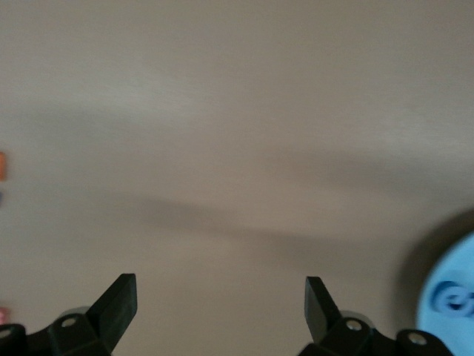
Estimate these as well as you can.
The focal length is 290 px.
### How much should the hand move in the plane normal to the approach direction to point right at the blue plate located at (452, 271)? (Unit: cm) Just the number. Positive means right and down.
[20.6, 2.9]

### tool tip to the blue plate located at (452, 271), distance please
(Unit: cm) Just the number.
22.9

